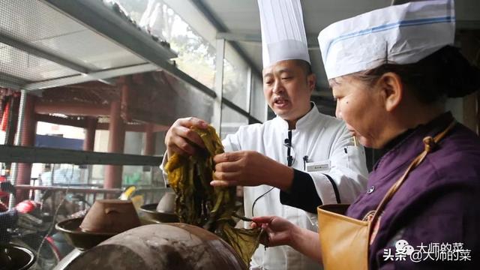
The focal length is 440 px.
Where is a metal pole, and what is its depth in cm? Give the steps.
Pixel: (17, 142)
Edges: (10, 208), (23, 90)
Apparent size = √((23 − 10)² + (208 − 90)²) = 119 px
Actual size ≈ 110.0 cm
Distance = focal length × actual size ÷ apparent size = 440 × 110.0 ÷ 119 = 406.7 cm
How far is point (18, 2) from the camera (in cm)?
383.4
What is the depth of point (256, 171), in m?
3.310
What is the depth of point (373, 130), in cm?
282.8
